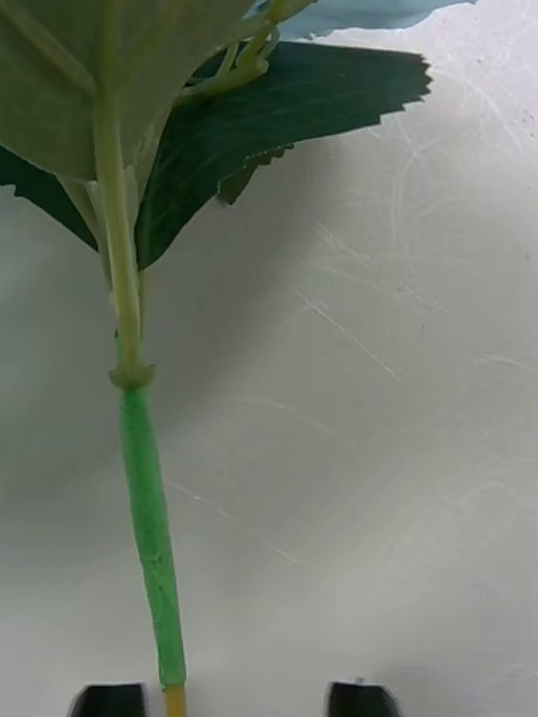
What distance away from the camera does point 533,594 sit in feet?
0.45

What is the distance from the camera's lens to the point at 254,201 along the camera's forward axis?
14.5 cm

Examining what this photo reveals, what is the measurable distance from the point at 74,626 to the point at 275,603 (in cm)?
3.8

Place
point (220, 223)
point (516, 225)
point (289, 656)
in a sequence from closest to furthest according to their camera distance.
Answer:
1. point (289, 656)
2. point (220, 223)
3. point (516, 225)

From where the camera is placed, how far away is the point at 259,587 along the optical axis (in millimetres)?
122

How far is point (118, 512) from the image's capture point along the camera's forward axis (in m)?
0.12

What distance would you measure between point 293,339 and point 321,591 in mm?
53

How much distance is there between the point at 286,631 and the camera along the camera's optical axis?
0.12 meters

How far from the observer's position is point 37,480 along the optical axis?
11.7cm

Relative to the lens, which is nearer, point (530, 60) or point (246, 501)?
point (246, 501)

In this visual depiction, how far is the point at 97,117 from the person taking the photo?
65mm

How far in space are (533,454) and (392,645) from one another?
0.180ft

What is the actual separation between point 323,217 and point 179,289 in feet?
0.13

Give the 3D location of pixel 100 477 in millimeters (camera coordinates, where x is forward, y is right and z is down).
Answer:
(120, -33, 23)

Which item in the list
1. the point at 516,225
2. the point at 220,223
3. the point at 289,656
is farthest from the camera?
the point at 516,225

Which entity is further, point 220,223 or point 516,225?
point 516,225

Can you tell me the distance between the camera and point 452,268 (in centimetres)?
15.4

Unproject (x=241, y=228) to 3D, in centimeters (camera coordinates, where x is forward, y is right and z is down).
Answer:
(14.3, -0.6, -2.9)

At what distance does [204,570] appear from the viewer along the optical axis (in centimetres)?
12.0

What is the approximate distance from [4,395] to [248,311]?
5.3 cm

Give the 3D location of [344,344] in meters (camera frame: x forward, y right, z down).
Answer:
(0.141, 0.017, -0.003)

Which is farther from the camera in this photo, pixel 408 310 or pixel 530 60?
pixel 530 60

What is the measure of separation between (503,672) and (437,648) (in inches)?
0.62
